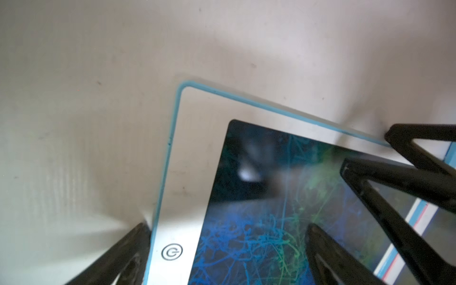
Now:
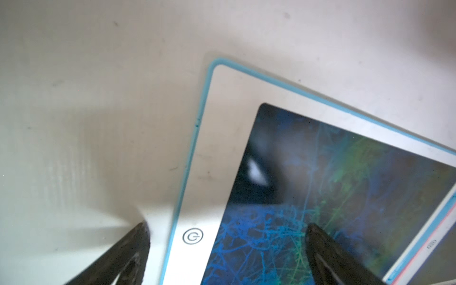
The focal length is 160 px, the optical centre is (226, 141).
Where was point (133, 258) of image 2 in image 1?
on the gripper
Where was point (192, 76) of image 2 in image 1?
[160, 98]
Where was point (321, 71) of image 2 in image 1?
[285, 88]
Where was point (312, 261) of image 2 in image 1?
on the gripper
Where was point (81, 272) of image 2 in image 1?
on the gripper
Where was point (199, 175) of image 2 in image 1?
[174, 191]
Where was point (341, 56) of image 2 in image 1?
[303, 74]
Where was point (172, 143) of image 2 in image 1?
[145, 162]
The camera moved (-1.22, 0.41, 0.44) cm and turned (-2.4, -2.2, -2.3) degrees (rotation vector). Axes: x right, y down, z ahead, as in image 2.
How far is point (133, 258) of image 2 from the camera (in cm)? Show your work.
Match in image 1: it moves with the camera, so can't triangulate
Depth by eye ~ 8.1 cm
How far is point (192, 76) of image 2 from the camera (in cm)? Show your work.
Match in image 1: (160, 98)
Lens distortion: small
With the camera's turn undone = (160, 98) rotated by (2.4, 2.2, 2.3) degrees = (168, 89)
Parallax in x = 168 - 192 = -24 px
Pixels from centre = 168 - 226 = -58 px
Depth = (focal length * move right - pixels from centre * move ahead) / parallax = (160 * (-1.22) - (-58) * 0.44) / (-24) = (-195.2 - (-25.52)) / (-24) = -169.68 / (-24) = 7.1 cm
